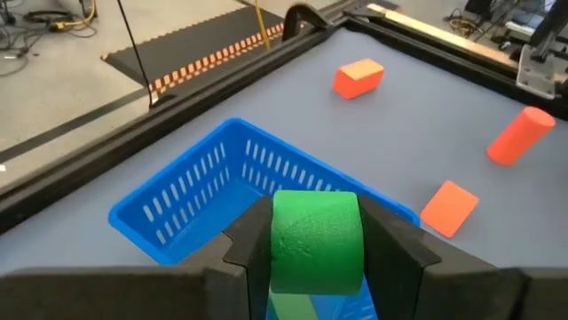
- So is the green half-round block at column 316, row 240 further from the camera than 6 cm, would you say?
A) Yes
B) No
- A
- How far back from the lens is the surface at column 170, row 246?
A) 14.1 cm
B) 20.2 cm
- B
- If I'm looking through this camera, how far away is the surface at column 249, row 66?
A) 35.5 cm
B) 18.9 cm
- A
